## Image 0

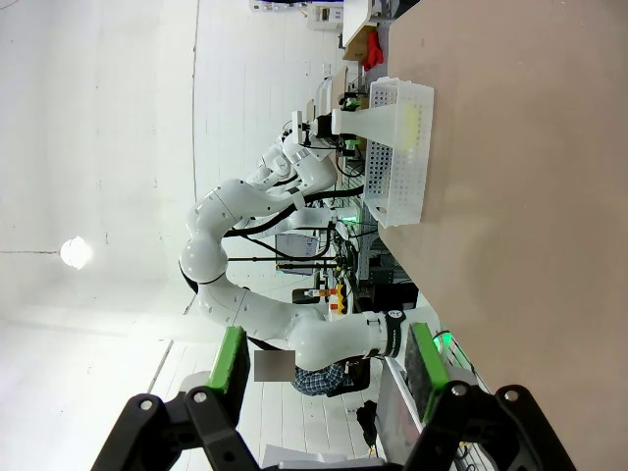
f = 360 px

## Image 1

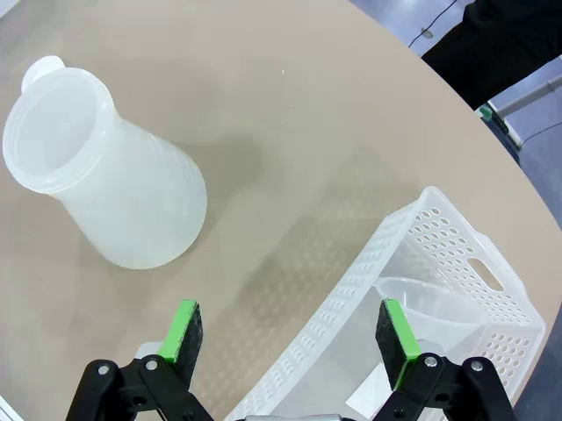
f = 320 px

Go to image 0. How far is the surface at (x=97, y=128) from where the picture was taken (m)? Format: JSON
{"value_m": 3.79}
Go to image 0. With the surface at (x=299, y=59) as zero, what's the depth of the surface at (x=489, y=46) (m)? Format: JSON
{"value_m": -3.55}
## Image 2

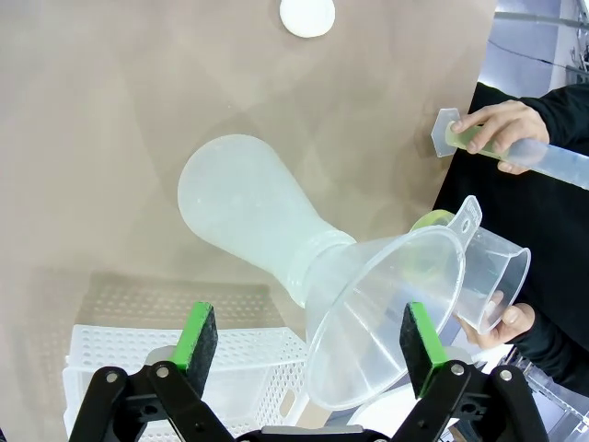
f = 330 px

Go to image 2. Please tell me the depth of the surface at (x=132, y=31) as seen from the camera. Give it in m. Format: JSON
{"value_m": 0.21}
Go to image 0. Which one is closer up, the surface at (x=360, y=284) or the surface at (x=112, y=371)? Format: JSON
{"value": "surface at (x=360, y=284)"}
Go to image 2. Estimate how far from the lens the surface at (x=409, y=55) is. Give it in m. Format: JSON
{"value_m": 0.35}
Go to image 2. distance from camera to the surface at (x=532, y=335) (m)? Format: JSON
{"value_m": 0.38}
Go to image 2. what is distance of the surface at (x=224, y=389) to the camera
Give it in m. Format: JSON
{"value_m": 0.41}
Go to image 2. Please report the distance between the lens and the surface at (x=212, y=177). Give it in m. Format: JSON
{"value_m": 0.27}
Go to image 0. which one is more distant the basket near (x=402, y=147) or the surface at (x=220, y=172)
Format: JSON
{"value": "surface at (x=220, y=172)"}
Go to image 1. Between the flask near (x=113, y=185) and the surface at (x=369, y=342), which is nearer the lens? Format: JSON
{"value": "flask near (x=113, y=185)"}
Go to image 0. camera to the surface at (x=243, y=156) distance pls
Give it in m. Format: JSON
{"value_m": 4.23}
